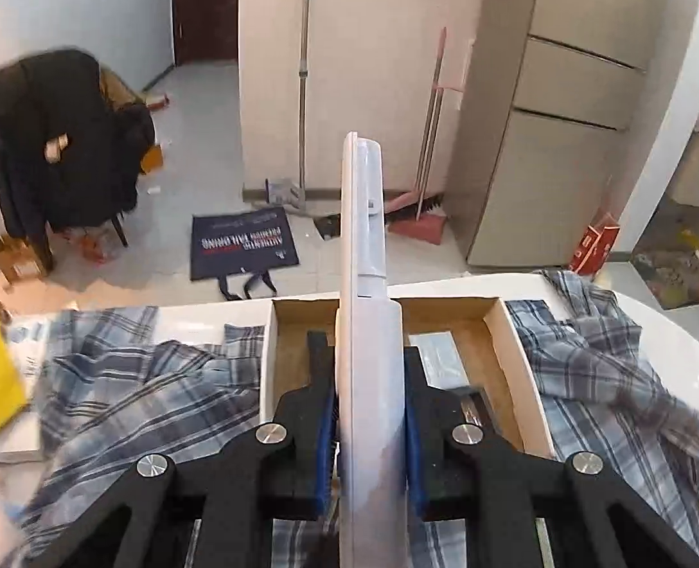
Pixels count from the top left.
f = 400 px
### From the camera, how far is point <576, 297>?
Measured from the camera, point <576, 297> is 45.2 centimetres away.

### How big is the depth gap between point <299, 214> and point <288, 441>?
The depth of point <299, 214> exceeds that of point <288, 441> by 167.7 centimetres.

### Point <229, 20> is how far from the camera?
Point <229, 20> is at a depth of 318.9 centimetres.

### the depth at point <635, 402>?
The distance from the camera to point <635, 402> is 32.4 centimetres.

